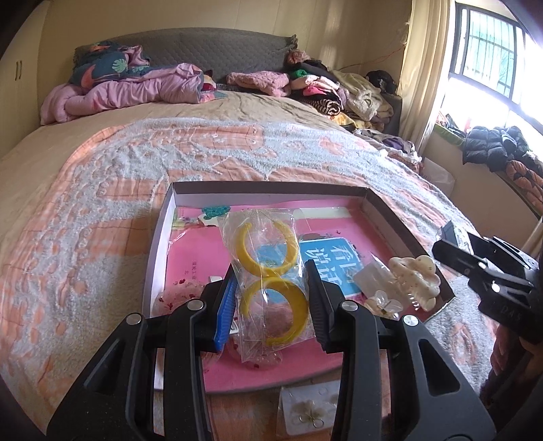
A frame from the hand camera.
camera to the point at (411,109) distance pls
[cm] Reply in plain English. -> About 130.0 cm from the camera.
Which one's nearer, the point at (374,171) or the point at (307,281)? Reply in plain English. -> The nearer one is the point at (307,281).
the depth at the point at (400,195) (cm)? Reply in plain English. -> The point at (400,195) sits about 41.1 cm away.
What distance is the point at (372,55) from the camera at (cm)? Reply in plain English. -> 160.5 cm.
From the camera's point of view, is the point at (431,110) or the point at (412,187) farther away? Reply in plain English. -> It's the point at (431,110).
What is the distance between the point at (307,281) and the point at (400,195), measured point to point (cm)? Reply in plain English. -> I'd say 42.3 cm.
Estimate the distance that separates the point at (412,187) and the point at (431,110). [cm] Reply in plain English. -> Just about 136.1 cm.
